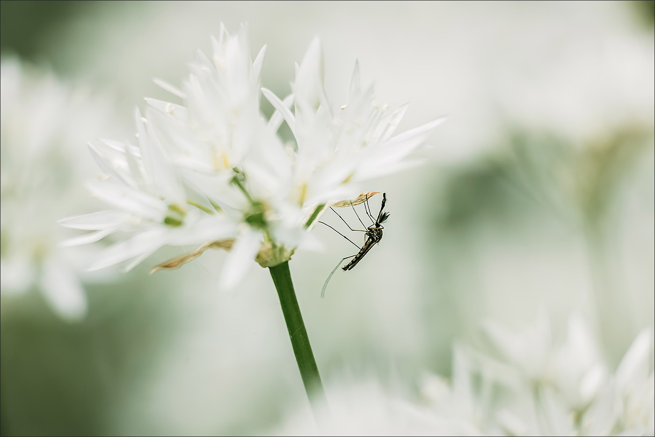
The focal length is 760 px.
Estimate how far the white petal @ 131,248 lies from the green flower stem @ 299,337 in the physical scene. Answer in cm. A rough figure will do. Roughly 2 centimetres
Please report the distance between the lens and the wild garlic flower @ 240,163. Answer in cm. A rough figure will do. Roughly 9 centimetres
